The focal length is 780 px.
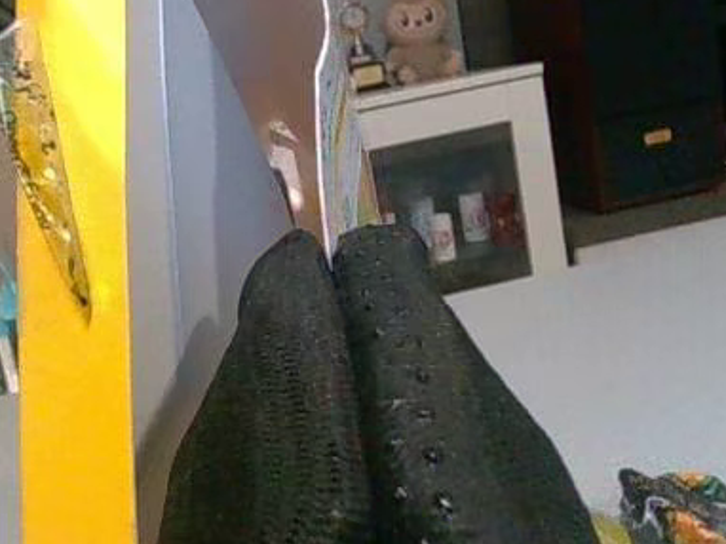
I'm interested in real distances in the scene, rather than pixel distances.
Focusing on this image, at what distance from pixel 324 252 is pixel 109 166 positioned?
1.20 inches

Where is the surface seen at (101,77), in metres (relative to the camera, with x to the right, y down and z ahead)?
(-0.027, -0.020, 0.075)

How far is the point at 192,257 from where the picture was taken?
0.348ft

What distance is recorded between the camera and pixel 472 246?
4.043 feet

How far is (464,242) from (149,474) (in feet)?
3.847

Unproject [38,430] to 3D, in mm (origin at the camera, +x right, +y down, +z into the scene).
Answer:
(-28, 14, 65)

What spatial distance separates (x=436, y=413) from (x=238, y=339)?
0.021 meters

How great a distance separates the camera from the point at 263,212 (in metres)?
0.140

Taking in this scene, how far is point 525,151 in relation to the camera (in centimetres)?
117.6

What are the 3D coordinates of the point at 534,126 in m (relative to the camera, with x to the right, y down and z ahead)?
(0.256, -0.219, 1.171)

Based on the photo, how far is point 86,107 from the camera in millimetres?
73

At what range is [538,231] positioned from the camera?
1207mm

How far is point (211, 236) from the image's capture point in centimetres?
11.9

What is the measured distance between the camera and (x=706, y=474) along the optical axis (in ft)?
1.201

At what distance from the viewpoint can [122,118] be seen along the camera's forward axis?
75mm

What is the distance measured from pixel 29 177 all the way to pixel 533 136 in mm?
1157

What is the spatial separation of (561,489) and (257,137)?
3.78 inches

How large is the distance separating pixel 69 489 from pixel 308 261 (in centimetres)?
3.3
